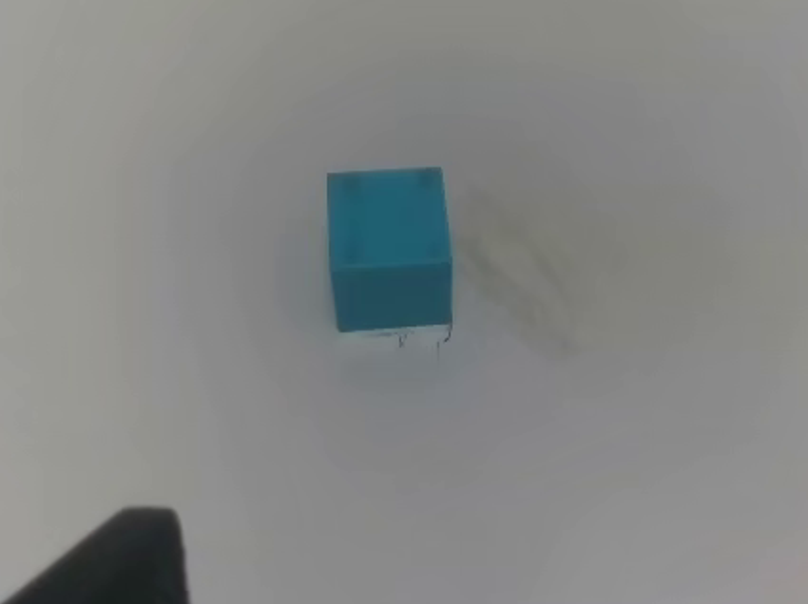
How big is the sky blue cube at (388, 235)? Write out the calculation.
True size ≈ 5.2 cm
Endpoints: (385, 171), (394, 327)
Size in the image = √((394 − 385)² + (327 − 171)²) = 156 px
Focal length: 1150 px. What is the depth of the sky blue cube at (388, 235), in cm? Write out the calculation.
Depth = focal length × true size ÷ size in the image = 1150 × 5.2 ÷ 156 = 38.3 cm
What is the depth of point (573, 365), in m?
0.388
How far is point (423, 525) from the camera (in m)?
0.354
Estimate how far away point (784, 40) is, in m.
0.477
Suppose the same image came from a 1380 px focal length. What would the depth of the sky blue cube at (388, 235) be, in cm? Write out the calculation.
Depth = focal length × true size ÷ size in the image = 1380 × 5.2 ÷ 156 = 46.0 cm
